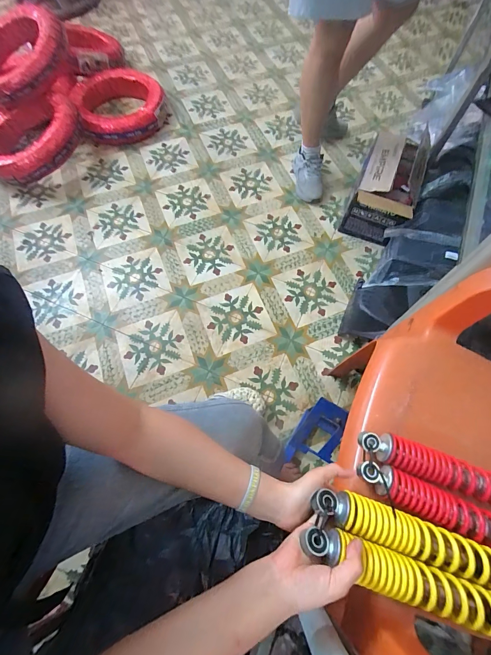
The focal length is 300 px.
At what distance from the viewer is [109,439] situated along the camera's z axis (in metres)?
0.352

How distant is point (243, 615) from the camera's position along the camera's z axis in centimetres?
30.5

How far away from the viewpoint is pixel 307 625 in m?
0.401

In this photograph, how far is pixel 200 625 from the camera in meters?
0.300

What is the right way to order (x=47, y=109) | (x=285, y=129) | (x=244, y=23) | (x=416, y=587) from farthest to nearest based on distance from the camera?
1. (x=244, y=23)
2. (x=285, y=129)
3. (x=47, y=109)
4. (x=416, y=587)

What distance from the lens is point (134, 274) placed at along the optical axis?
107.7 cm

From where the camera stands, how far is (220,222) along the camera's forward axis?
1.181 meters

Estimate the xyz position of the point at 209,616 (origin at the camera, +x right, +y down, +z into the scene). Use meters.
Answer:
(-0.037, 0.295, 0.304)

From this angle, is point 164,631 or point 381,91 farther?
point 381,91

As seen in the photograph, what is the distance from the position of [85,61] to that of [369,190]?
55.80 inches

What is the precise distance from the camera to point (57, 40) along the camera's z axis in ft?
3.794

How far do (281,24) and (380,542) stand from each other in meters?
2.346

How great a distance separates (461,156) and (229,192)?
85.7cm

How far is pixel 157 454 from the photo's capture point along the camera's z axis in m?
0.375

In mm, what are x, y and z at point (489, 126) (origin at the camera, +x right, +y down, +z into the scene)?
(622, -513, 761)

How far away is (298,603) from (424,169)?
3.962 feet

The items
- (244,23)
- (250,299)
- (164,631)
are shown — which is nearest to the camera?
(164,631)

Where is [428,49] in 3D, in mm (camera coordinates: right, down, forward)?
(1078, -1633, 1756)

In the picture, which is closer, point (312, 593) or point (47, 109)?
point (312, 593)

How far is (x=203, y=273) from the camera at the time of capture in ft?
3.575

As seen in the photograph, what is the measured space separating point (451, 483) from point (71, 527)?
0.521 meters

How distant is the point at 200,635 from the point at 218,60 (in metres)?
2.219

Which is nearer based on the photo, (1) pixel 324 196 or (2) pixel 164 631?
(2) pixel 164 631
